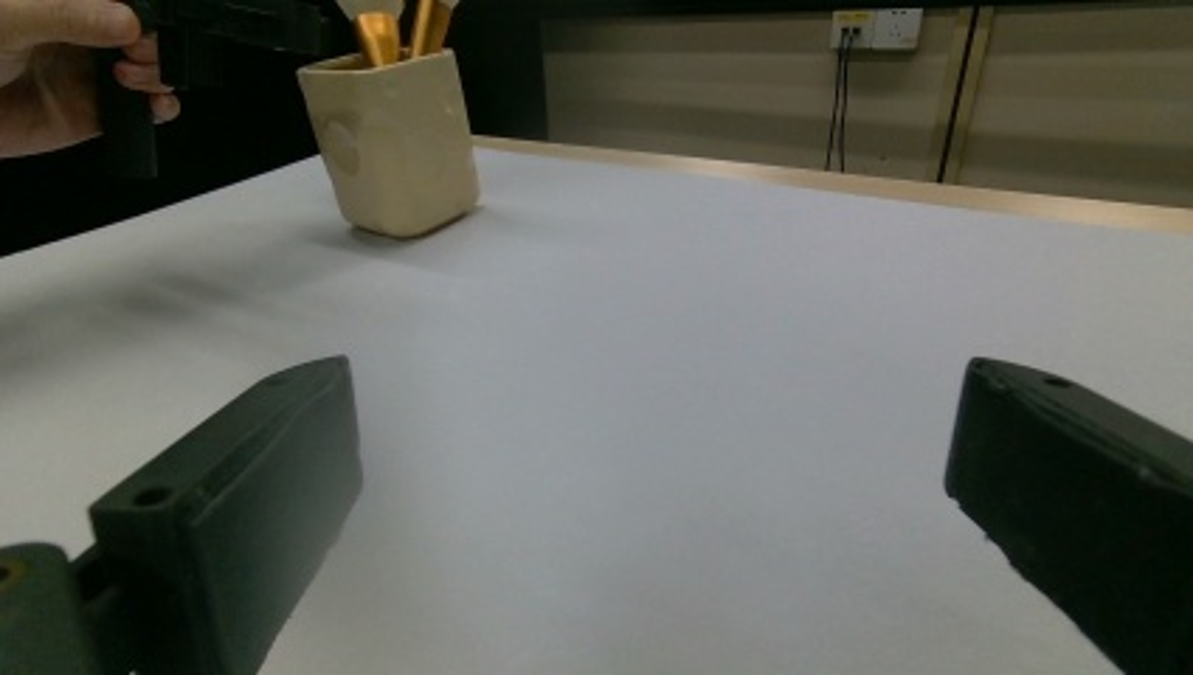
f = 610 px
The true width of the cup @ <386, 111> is 9.5 centimetres.
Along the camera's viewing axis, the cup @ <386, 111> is 36.3 centimetres out.
